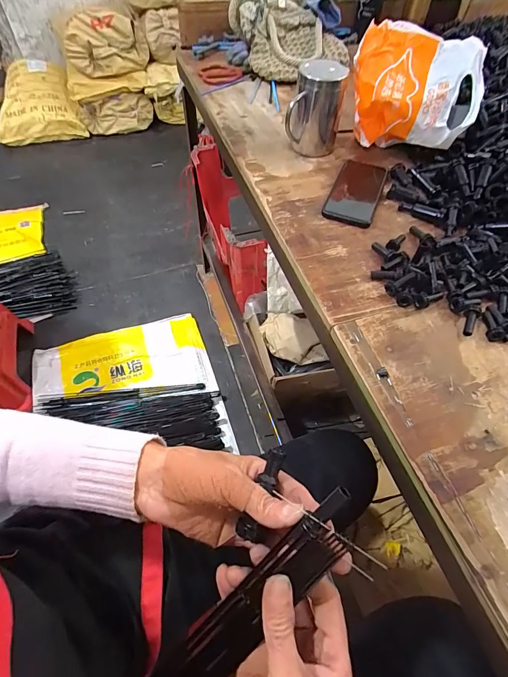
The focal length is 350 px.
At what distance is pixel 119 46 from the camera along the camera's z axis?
1.653m

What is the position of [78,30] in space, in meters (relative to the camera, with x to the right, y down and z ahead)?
(-0.788, -1.384, 1.573)

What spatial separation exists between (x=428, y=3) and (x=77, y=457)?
4.117 ft

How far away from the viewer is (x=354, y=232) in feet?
1.669

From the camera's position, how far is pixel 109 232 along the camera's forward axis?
153.9cm

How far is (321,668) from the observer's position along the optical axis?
0.223 m

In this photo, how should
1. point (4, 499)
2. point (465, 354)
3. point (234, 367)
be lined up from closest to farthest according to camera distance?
point (4, 499) → point (465, 354) → point (234, 367)

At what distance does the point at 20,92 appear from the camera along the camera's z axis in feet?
5.986

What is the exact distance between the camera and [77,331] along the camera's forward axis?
126.9 centimetres

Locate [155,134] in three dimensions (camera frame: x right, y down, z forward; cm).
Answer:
(-54.0, -111.3, 191.6)

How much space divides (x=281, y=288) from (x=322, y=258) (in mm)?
347

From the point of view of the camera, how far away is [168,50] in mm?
1706

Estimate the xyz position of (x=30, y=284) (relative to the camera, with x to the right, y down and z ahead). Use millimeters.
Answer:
(-807, -194, 1268)

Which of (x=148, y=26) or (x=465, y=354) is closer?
(x=465, y=354)

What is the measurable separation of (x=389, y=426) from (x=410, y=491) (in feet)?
0.240

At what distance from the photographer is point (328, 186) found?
565mm

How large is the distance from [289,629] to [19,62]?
266.1 centimetres

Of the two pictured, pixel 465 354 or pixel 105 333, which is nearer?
pixel 465 354

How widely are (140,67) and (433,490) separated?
217.6cm

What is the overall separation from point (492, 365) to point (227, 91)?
2.448 ft

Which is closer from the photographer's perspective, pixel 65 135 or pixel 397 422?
pixel 397 422

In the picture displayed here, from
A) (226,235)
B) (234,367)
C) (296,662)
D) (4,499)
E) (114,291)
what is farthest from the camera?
(114,291)

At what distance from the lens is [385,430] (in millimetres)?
352
